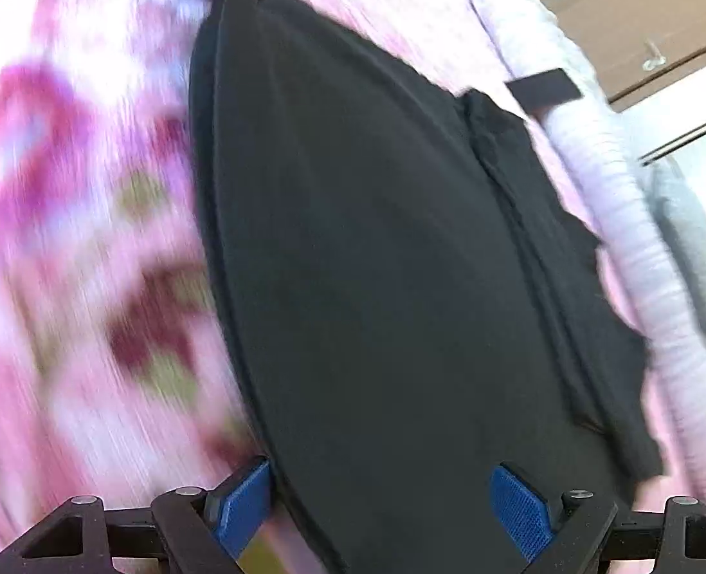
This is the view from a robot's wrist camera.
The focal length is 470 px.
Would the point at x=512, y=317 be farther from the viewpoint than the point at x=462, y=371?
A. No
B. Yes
B
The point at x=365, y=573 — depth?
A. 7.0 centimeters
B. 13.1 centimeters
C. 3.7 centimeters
B
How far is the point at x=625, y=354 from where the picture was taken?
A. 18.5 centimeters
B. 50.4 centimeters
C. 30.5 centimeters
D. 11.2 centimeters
B
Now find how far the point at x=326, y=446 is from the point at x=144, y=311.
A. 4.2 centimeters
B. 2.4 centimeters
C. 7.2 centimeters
C
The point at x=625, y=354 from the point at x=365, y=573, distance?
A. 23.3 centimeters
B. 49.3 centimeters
B
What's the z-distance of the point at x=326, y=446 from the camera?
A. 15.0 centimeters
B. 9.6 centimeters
A
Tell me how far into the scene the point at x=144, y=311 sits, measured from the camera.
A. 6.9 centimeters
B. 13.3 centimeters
B
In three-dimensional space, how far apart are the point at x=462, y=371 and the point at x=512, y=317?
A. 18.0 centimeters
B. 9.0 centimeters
B
